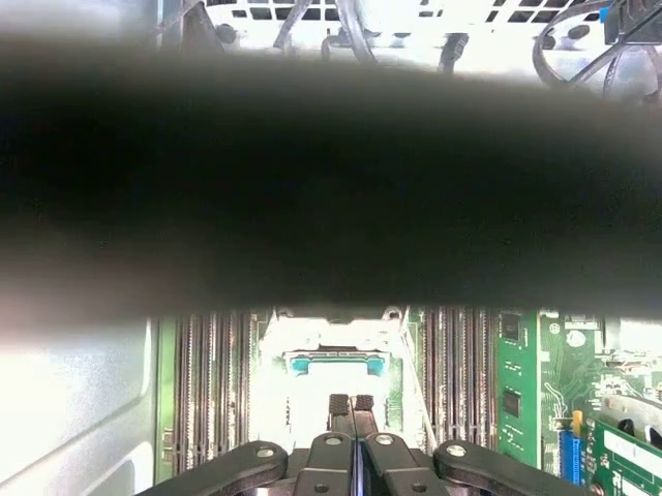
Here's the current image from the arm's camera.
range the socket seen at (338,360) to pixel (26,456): 4.8 inches
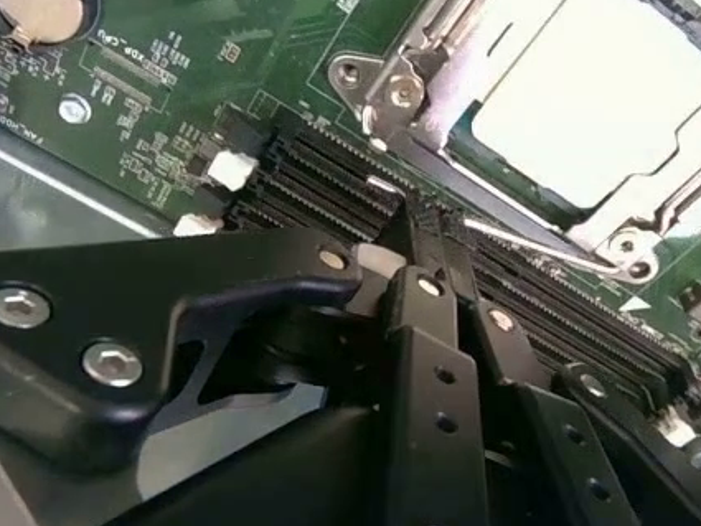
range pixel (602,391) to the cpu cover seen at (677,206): 2.7 inches
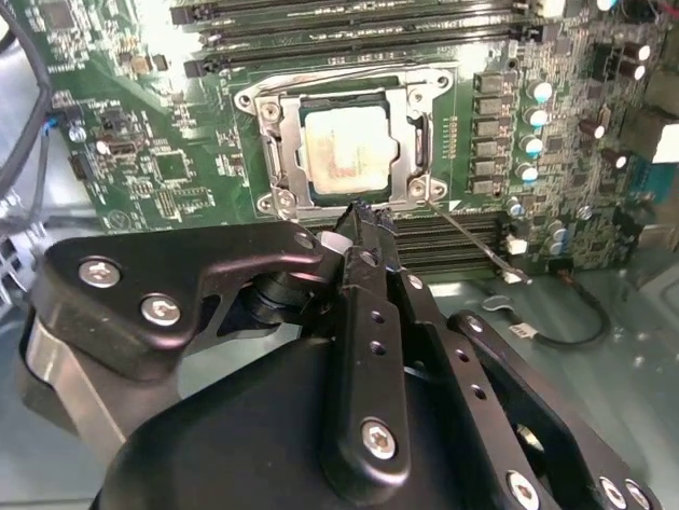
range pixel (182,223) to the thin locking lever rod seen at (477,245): 6.6 inches
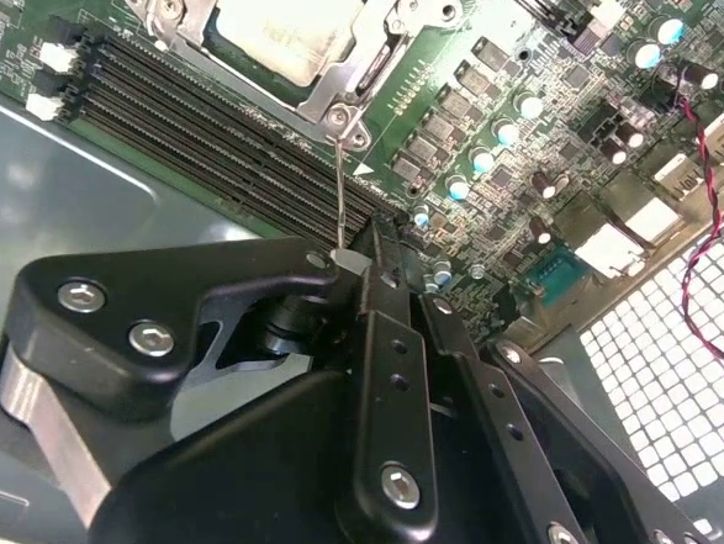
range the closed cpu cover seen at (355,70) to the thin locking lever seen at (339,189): 1.9 inches
